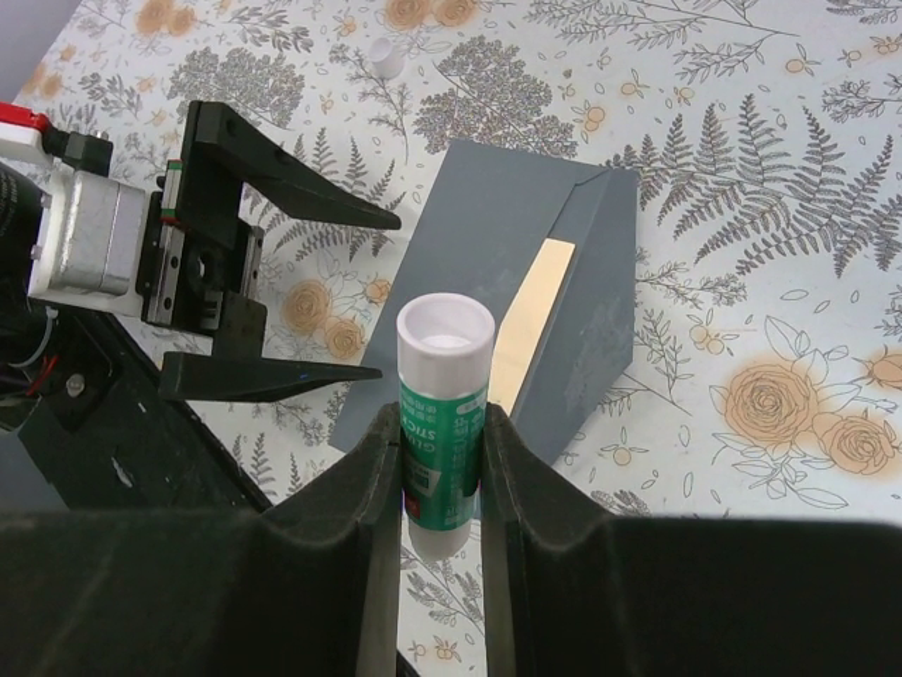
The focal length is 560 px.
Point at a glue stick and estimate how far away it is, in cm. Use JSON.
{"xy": [446, 330], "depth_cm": 11.0}
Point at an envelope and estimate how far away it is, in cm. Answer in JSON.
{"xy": [499, 200], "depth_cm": 35.0}
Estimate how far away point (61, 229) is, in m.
0.197
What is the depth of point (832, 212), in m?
0.283
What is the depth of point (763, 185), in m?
0.297
